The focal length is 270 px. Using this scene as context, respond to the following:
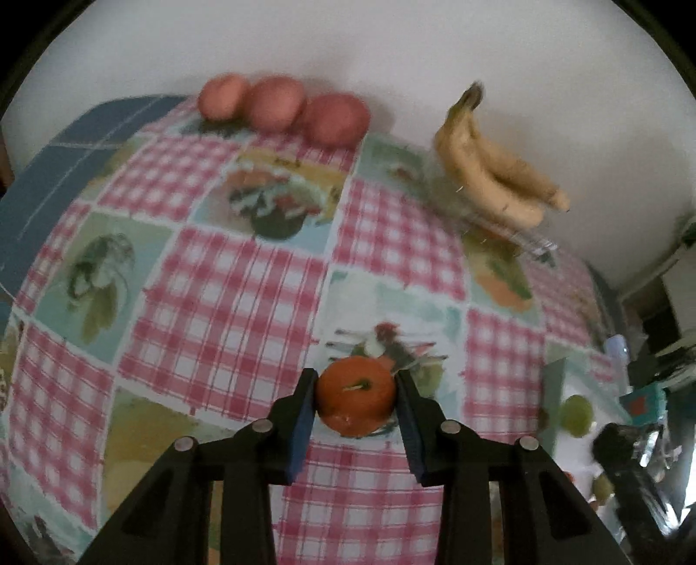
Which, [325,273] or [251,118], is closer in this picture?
[325,273]

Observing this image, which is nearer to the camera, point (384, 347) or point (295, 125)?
point (384, 347)

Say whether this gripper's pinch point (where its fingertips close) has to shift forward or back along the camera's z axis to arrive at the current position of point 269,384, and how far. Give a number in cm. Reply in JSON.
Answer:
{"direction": "forward", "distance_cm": 2.2}

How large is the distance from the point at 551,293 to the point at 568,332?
0.059 meters

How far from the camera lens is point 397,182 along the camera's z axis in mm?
284

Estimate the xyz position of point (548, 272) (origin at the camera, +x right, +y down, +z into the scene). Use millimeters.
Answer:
(293, -48, 320)

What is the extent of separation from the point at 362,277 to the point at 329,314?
41 millimetres

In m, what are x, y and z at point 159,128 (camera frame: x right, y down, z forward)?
(-0.246, -0.225, 0.216)

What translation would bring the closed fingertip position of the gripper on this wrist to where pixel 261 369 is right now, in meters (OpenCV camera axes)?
(-0.056, 0.005, 0.024)

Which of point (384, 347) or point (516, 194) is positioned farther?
point (516, 194)

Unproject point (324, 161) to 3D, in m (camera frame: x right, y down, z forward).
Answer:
(-0.031, -0.158, 0.261)

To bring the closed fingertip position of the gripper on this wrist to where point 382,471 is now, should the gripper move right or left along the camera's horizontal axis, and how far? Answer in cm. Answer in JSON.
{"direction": "right", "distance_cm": 1.9}

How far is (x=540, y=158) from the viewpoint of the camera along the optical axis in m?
0.296

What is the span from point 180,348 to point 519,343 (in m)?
0.287

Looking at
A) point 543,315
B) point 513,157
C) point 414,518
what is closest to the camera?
point 414,518

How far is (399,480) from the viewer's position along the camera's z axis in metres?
0.147

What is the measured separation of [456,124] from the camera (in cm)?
20.9

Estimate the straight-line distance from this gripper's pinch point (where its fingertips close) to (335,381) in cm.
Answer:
3.1

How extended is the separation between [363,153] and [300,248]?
0.183 metres

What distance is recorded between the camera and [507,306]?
240 millimetres

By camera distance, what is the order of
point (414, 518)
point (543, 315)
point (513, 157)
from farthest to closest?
point (543, 315)
point (513, 157)
point (414, 518)

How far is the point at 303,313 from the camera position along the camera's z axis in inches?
7.02

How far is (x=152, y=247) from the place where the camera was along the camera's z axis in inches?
6.32

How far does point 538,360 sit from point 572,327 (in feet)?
0.394

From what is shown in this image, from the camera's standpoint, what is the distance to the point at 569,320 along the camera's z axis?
0.910 feet

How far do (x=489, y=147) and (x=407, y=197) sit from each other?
0.114 metres

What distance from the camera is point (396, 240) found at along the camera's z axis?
22.9cm
